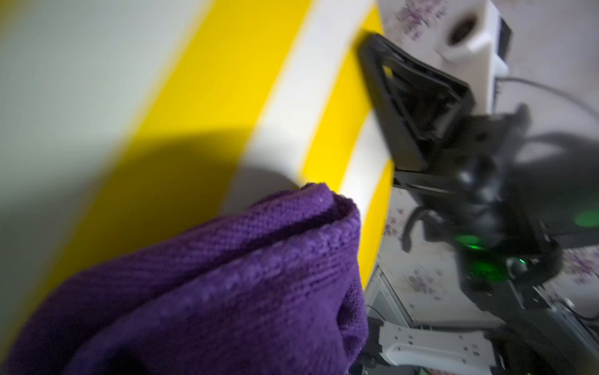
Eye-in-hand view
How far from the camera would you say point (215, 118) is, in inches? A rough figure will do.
Roughly 3 inches.
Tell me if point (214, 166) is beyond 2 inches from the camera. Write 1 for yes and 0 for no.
1
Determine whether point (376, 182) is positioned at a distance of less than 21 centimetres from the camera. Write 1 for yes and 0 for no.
1
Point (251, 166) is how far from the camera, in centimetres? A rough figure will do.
Point (251, 166) sits about 8 centimetres away.
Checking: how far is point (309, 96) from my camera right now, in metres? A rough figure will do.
Approximately 0.09 metres.
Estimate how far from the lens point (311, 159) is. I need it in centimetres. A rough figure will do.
Roughly 10 centimetres.
